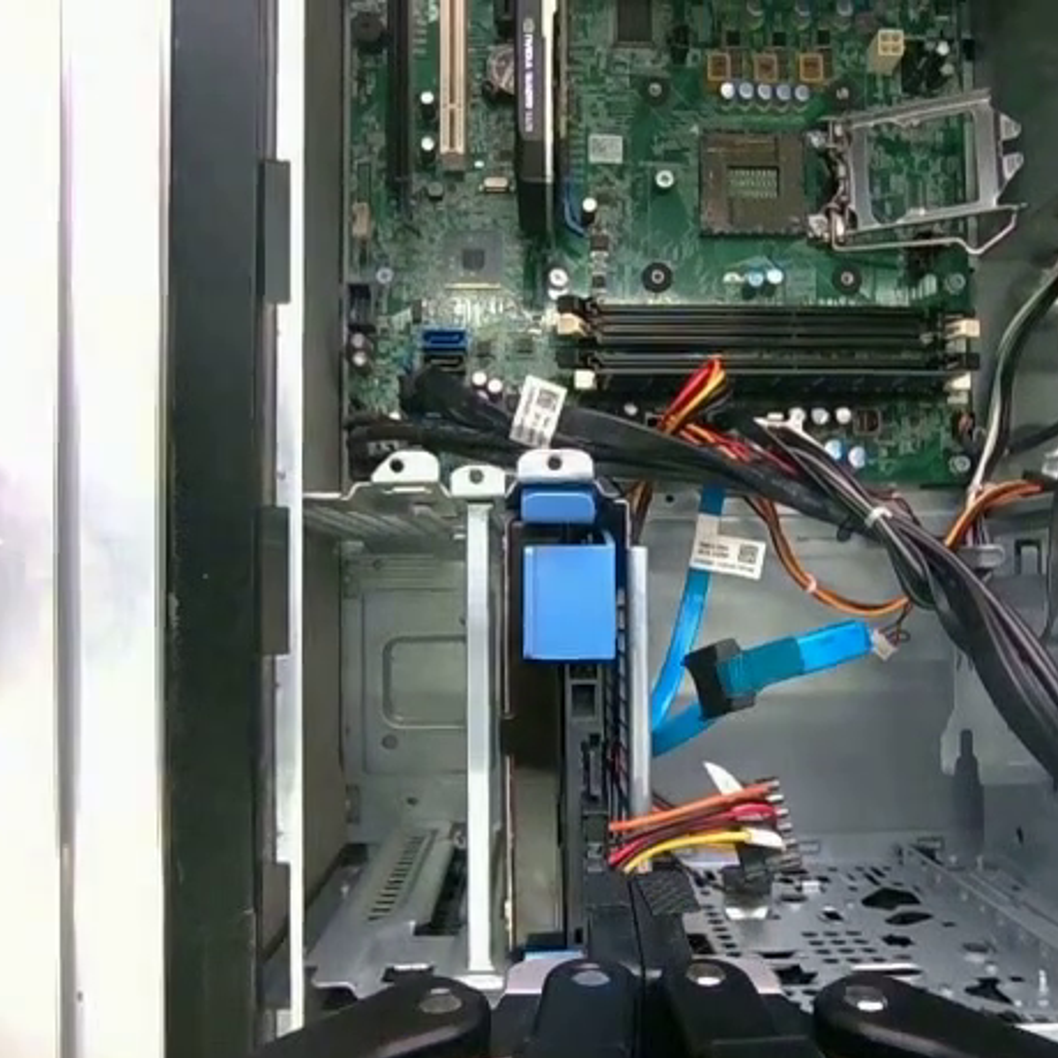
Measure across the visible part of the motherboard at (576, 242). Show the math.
Real size ≈ 22.8 cm
Edges: (349, 242), (948, 242)
Size in the image = 948 − 349 = 599 px
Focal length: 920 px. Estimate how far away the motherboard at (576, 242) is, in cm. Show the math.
Depth = focal length × real size / size in the image = 920 × 22.8 / 599 = 35.0 cm
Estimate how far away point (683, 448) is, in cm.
28.1
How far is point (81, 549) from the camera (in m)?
0.361
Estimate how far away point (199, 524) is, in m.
0.190
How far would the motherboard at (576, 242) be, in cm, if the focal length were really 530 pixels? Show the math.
Depth = focal length × real size / size in the image = 530 × 22.8 / 599 = 20.2 cm
